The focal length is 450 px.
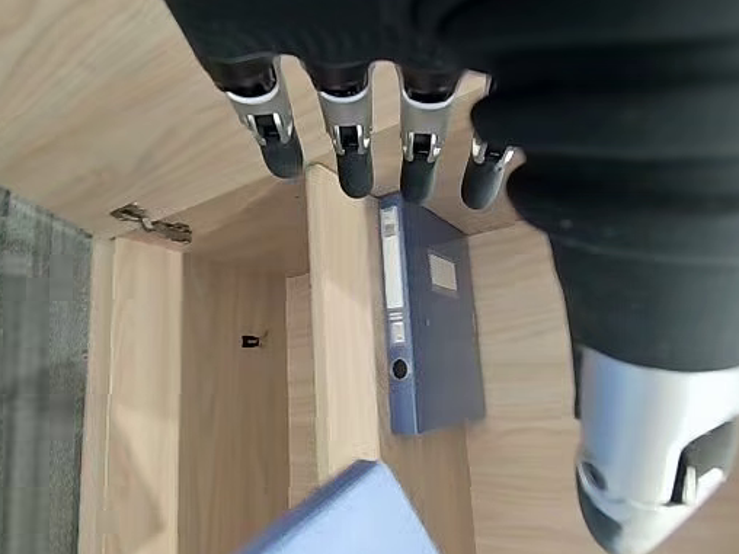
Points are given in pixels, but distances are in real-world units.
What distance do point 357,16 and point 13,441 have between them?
2.404 feet

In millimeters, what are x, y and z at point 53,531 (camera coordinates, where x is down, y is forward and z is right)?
(338, 605, -419)

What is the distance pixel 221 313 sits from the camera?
0.805m

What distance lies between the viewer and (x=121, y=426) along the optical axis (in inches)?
25.47

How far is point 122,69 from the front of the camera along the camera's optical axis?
40.9 cm

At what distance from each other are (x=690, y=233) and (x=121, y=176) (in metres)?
0.604

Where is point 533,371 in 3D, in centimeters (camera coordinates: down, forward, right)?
(13.4, 63.4, 23.4)

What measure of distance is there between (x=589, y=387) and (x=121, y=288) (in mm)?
724

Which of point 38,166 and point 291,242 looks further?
point 291,242

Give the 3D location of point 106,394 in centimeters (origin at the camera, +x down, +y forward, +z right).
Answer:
(16.3, 63.8, -36.0)

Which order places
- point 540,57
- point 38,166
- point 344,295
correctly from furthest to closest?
point 38,166, point 344,295, point 540,57

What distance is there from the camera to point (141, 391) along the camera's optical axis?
675 millimetres

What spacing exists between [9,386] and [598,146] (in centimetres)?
74.9

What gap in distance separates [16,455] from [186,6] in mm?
716

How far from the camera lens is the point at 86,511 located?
1.996 feet

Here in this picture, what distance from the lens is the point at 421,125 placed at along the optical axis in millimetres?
154

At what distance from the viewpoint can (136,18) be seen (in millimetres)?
366

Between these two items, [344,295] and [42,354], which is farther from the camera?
[42,354]

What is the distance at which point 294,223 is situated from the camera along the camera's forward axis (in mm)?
634

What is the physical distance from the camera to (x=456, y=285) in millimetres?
640

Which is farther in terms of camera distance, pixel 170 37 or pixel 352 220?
pixel 352 220

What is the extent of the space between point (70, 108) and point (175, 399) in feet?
1.415

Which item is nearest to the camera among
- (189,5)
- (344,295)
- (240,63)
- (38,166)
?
(189,5)
